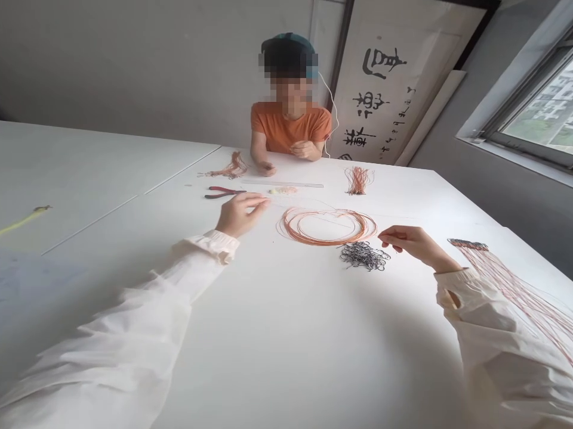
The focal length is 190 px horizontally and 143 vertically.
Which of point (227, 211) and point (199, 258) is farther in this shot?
point (227, 211)

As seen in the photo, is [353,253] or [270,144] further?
[270,144]

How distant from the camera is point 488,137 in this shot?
1.015 meters

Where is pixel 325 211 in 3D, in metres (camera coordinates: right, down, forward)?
(0.128, -0.010, 0.588)

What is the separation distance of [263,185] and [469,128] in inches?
54.21

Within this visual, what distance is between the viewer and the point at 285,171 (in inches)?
32.97

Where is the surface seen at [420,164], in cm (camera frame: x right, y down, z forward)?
(120.4, -59.7, 150.8)

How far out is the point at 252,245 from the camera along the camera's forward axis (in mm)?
496

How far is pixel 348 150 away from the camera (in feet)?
5.783

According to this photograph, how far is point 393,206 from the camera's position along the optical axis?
64.0cm

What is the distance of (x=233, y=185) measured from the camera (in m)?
0.725

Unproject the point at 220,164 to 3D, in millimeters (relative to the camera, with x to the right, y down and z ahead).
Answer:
(-272, -285, 869)

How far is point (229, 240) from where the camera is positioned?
1.144 ft

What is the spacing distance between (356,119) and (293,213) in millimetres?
1495

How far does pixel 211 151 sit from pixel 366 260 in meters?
0.931

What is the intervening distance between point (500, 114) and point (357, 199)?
1.230 metres

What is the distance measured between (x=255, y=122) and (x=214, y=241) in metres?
0.843

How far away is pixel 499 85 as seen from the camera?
0.802 metres

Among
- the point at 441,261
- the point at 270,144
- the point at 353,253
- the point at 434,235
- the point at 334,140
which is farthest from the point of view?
the point at 334,140

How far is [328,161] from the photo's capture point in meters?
0.979

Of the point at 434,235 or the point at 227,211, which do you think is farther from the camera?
the point at 434,235

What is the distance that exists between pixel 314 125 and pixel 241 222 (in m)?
0.758

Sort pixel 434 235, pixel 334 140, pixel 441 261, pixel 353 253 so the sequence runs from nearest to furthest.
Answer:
pixel 441 261 → pixel 353 253 → pixel 434 235 → pixel 334 140
